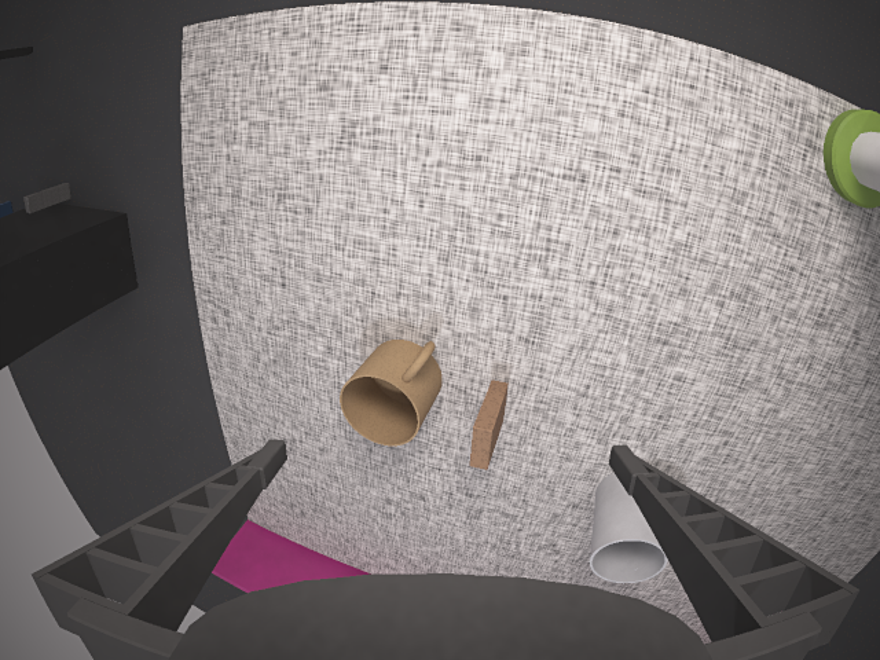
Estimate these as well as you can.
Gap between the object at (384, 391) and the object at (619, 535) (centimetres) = 22.9
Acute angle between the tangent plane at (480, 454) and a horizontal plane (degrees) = 1
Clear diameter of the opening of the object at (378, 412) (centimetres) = 8.7
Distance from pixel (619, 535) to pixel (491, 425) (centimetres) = 18.4
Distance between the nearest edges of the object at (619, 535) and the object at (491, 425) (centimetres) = 14.8
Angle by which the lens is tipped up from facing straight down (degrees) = 32
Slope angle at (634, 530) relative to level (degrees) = 90
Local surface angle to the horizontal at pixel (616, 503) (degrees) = 90
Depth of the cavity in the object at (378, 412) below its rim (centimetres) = 7.5
